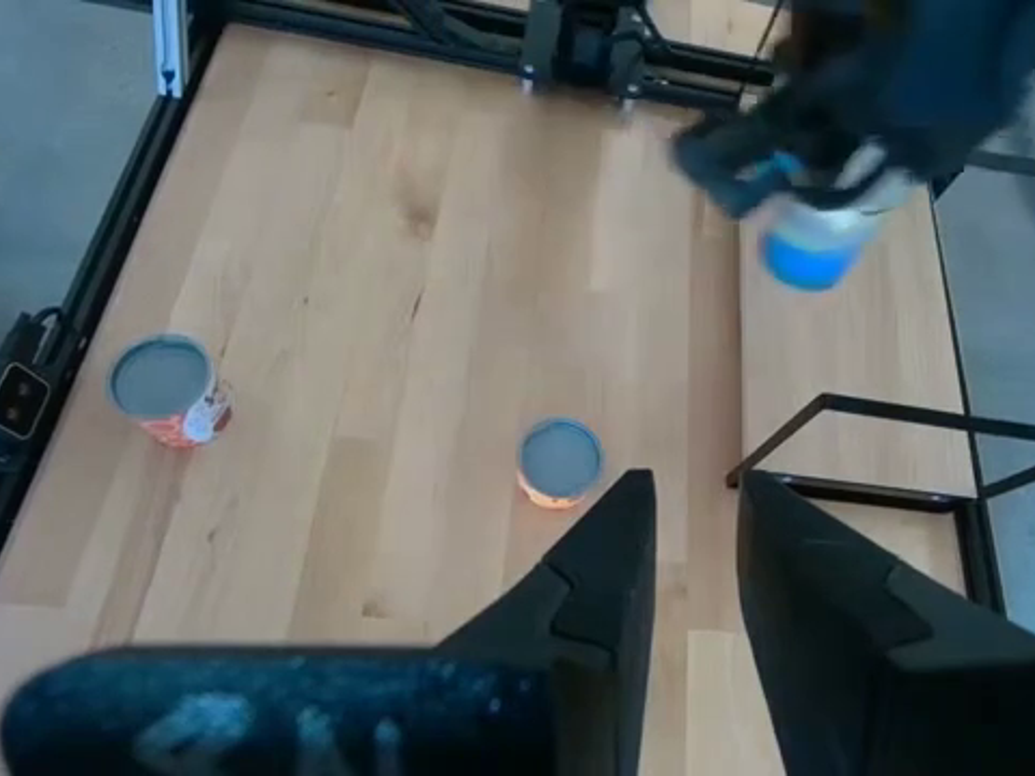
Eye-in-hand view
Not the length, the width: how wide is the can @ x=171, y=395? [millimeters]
Roughly 81 millimeters
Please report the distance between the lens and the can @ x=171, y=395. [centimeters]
Roughly 46.9 centimeters
